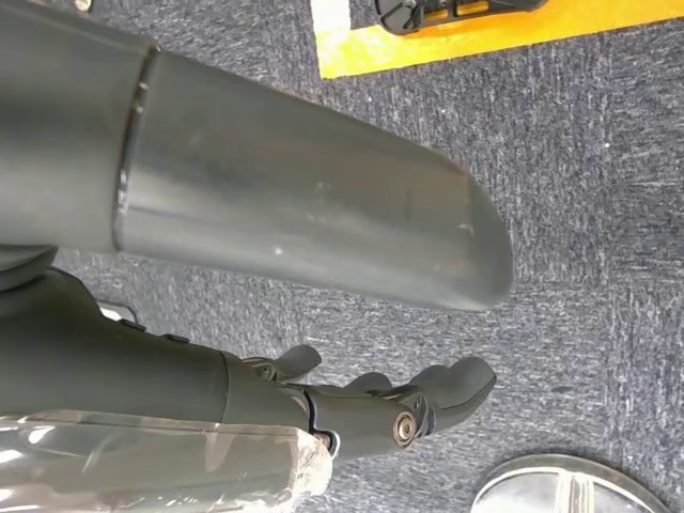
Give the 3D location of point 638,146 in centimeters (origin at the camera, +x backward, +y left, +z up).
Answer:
(-52.4, -35.1, 13.0)

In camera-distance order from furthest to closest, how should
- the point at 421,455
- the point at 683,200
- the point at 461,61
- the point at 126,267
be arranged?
the point at 126,267
the point at 421,455
the point at 461,61
the point at 683,200

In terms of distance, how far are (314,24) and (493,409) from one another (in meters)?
0.656

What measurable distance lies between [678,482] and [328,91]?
75.2 cm

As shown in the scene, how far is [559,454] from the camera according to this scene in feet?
2.185

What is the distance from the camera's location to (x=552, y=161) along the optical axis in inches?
22.73

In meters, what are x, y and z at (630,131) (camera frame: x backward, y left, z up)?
(-0.525, -0.342, 0.148)

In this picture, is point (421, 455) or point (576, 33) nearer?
point (576, 33)

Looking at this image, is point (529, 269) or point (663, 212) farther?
point (529, 269)

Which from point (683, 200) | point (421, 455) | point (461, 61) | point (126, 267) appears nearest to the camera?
point (683, 200)

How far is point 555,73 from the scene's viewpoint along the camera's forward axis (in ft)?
1.807

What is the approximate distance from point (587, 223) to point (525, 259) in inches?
3.63

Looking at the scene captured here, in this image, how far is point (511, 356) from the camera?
0.672 m

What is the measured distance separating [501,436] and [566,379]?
149 mm

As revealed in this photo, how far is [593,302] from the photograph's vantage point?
59.3cm

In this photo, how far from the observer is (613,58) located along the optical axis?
1.690ft

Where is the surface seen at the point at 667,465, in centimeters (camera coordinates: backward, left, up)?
(-59.6, -44.6, -28.6)

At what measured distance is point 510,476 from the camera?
69.1 centimetres

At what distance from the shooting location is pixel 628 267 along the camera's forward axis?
1.843ft

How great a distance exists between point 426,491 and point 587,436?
311 mm

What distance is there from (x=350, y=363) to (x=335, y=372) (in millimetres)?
43

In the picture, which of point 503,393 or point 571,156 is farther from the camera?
point 503,393

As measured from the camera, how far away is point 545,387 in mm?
656
